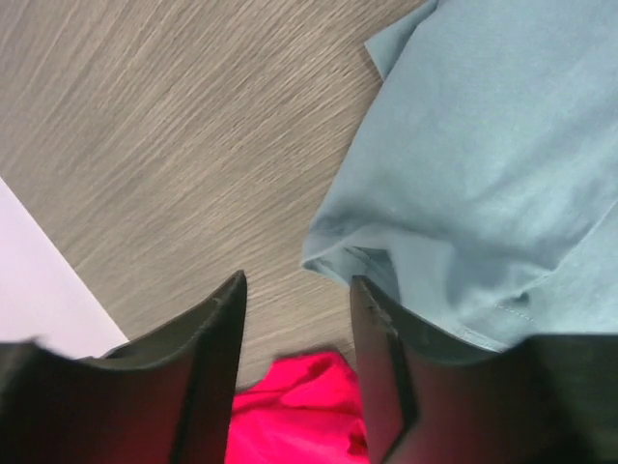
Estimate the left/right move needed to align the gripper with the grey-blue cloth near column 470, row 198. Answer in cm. Looks like 8.8 centimeters right.
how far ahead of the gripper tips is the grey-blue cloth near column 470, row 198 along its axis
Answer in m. 0.058 meters along the approach axis.
